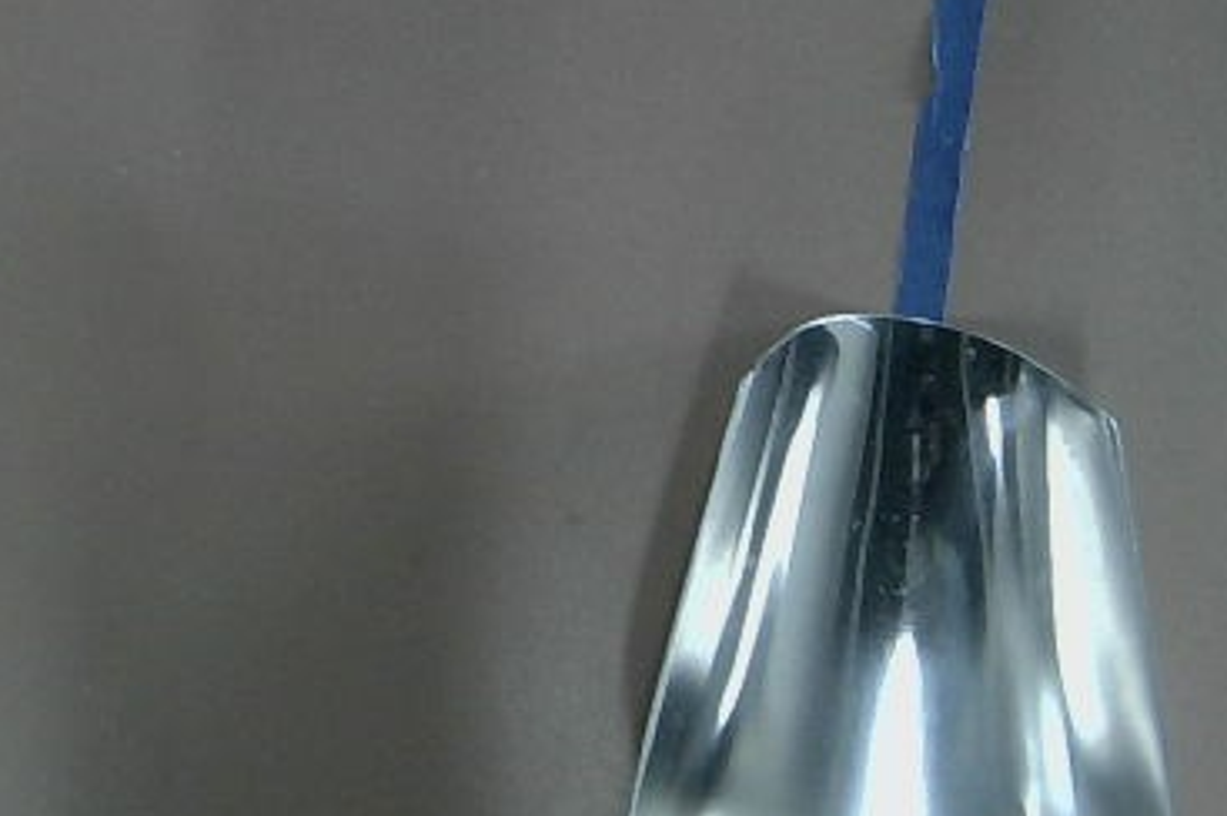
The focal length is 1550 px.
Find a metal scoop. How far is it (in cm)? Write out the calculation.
Pixel: (904, 787)
Opposite edges: (666, 660), (1145, 660)
Size in pixels = 1145 - 666 = 479 px
Physical size: about 8.9 cm
Depth = focal length * physical size / size in pixels = 1550 * 8.9 / 479 = 28.8 cm
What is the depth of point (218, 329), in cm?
31.7
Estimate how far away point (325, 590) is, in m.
0.316
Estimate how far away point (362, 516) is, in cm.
31.5
